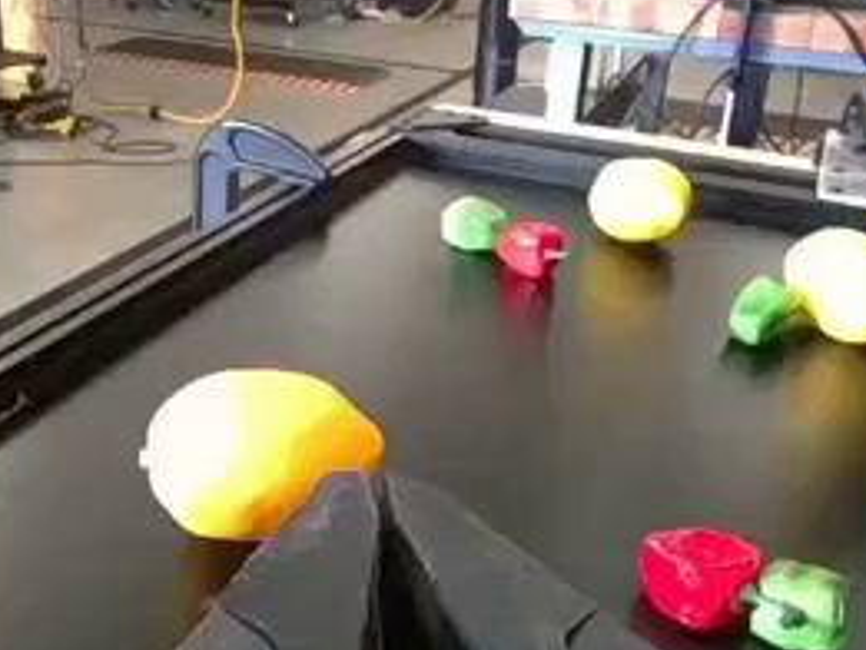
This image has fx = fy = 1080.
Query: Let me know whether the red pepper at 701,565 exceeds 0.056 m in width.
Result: No
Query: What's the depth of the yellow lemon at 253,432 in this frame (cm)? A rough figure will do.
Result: ~34 cm
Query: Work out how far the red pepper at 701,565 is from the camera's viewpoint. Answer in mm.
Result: ~330 mm
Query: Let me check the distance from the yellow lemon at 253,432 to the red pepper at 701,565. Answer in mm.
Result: ~144 mm
